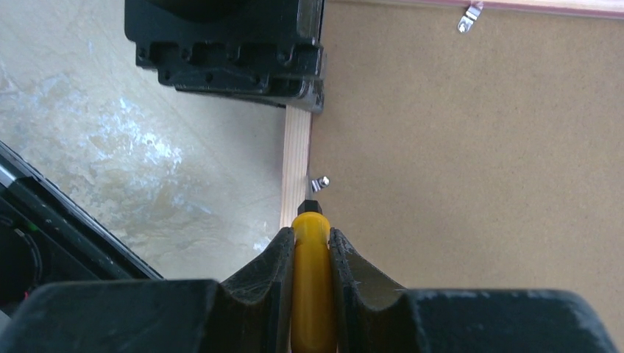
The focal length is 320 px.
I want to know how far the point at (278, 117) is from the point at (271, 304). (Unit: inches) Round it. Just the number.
7
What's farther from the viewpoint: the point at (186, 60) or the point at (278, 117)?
point at (278, 117)
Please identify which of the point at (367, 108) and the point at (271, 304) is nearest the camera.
point at (271, 304)
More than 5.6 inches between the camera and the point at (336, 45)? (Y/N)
Y
